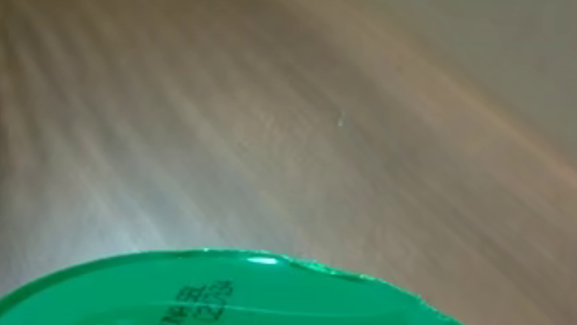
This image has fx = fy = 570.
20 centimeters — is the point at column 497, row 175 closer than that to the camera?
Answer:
no
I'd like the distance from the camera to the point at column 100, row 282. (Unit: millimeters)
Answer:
86 millimeters
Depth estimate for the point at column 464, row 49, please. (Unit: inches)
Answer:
16.5 inches
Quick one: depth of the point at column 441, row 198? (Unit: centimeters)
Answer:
34.5 centimeters
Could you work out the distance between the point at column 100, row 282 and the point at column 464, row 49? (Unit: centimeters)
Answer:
38.1 centimeters
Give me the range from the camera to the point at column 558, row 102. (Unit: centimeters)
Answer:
37.4 centimeters
